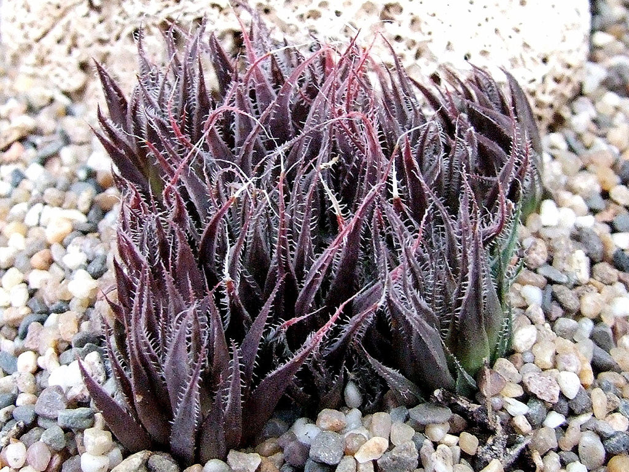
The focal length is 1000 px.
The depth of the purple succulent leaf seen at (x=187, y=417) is 129 mm.
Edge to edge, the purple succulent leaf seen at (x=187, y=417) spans 3 mm.
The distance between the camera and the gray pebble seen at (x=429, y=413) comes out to 138 mm.
